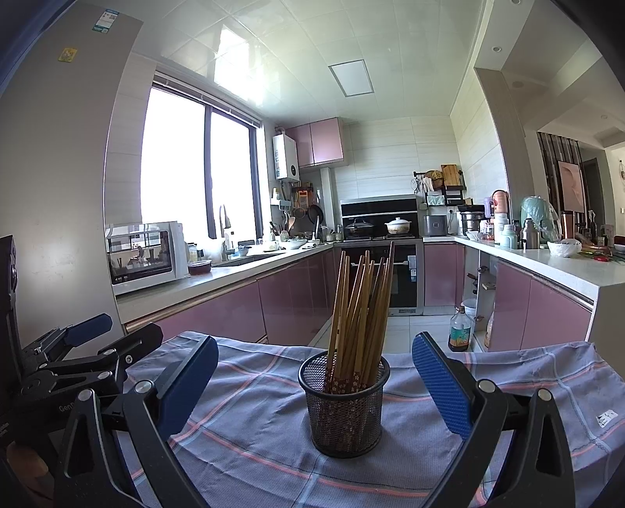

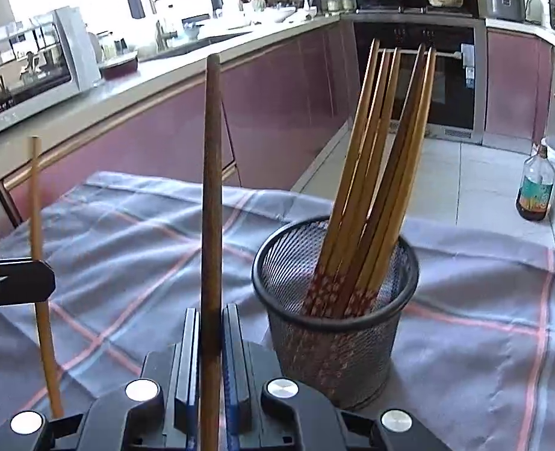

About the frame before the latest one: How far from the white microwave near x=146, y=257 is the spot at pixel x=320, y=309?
About 1.59 m.
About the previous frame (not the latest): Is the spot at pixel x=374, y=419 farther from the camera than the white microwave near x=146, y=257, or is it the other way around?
the white microwave near x=146, y=257
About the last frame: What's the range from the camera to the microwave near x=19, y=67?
Maybe 0.66 m.
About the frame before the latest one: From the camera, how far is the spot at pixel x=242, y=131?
I'd say 2.18 m.
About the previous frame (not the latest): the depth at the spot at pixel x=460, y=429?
Depth: 0.06 m.
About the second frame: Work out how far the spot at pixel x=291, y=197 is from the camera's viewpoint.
Depth: 0.42 m.
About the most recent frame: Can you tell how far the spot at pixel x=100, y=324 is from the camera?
Looks like 0.30 m.
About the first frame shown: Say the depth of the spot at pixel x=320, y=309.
Somewhere near 2.13 m.
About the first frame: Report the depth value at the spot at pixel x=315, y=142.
Estimated at 2.62 m.
